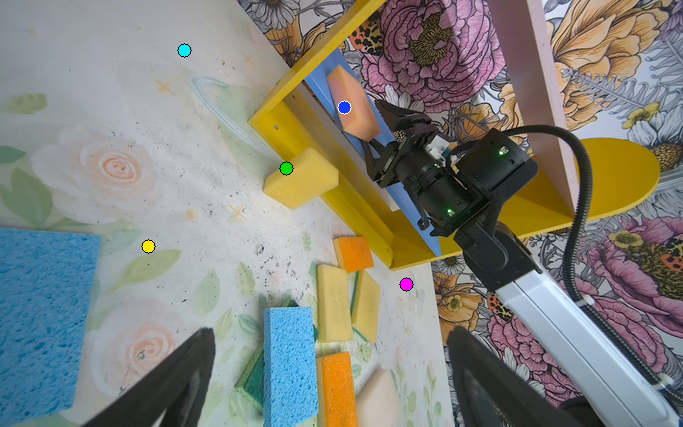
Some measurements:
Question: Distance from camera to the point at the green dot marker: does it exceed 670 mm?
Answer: No.

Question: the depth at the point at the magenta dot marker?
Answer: 720 mm.

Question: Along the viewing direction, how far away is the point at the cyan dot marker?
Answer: 371 mm.

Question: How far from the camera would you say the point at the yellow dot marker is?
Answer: 251 mm.

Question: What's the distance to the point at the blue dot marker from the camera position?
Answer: 379 mm.

